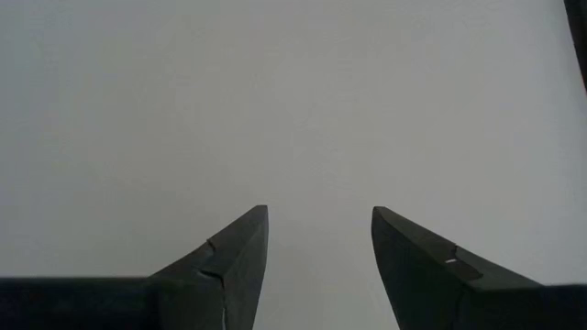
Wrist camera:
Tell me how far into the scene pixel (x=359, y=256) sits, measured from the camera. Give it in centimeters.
~20.1 cm.
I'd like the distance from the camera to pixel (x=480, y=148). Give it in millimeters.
~242 mm.
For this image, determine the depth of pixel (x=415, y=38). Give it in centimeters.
~26.1 cm.
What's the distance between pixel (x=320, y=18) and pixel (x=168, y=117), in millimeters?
~148 mm.
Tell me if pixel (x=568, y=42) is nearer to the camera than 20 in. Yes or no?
Yes.
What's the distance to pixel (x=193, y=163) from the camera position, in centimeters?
~19.8 cm.
